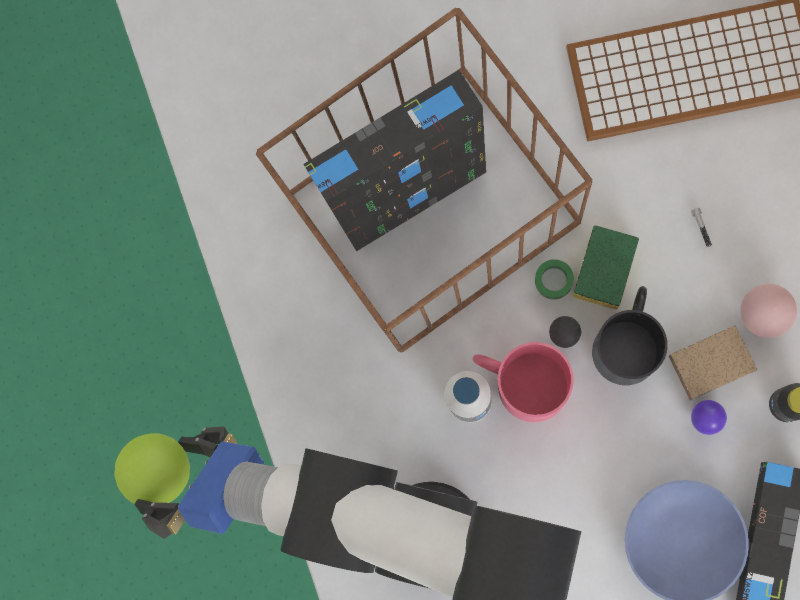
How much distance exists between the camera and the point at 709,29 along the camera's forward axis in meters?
1.645

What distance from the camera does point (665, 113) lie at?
163.7 cm

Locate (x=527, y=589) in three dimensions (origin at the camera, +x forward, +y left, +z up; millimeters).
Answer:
(1078, -107, -243)

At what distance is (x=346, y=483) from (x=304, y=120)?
44.2 centimetres

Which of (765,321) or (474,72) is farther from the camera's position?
(474,72)

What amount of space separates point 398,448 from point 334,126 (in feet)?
1.341

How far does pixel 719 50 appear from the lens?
1640 mm

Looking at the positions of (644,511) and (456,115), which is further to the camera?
(644,511)

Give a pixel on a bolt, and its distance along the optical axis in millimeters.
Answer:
[701,226], 1616 millimeters

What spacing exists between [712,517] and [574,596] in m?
0.194

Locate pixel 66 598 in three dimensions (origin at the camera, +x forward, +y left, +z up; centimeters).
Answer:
(241.2, 62.6, -56.1)

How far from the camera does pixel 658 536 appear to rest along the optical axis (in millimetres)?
1569

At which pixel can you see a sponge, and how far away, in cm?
[606,267], 159.1 cm

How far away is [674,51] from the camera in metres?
1.645

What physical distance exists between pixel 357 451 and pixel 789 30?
76.7 centimetres

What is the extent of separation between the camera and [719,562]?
1554 millimetres

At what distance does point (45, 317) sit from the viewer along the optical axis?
2497mm

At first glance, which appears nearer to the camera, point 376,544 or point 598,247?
point 376,544

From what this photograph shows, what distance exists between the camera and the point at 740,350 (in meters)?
1.577
